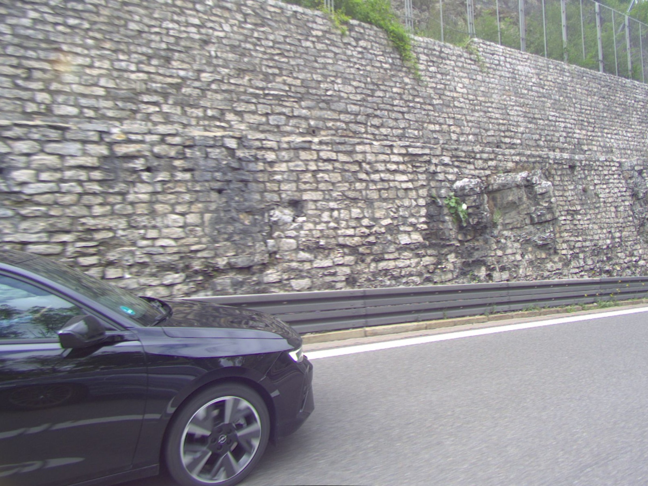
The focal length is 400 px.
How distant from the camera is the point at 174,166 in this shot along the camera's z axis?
20.6 feet

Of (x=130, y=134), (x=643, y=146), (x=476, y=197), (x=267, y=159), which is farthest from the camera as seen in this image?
(x=643, y=146)

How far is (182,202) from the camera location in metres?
6.27

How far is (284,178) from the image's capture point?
7.25 metres

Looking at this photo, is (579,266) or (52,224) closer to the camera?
(52,224)

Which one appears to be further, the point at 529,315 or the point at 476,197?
the point at 476,197

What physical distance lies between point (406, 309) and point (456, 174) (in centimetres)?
390

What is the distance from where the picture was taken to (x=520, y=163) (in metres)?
11.1

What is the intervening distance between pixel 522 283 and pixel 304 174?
19.1ft

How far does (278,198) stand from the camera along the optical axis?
717 cm

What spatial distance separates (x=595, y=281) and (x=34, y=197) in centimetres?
1283

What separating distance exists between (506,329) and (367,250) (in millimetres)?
2877

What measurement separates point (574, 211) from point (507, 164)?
3.27 m

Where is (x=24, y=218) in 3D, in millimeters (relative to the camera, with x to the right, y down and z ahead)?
(-3898, -312, 5201)

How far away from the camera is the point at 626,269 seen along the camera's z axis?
42.5 feet

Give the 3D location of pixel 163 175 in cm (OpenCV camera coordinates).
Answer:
(-248, -101, 618)

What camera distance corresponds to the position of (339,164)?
789 cm

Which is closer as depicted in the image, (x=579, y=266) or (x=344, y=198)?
(x=344, y=198)

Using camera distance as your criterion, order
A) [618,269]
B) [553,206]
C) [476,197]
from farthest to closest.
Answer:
[618,269] > [553,206] > [476,197]

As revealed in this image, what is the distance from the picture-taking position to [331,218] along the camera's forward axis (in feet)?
24.9

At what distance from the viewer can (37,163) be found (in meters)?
5.43

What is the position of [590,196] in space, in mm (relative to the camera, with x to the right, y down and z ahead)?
(8621, -1458, 12890)

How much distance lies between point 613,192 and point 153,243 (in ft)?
48.5
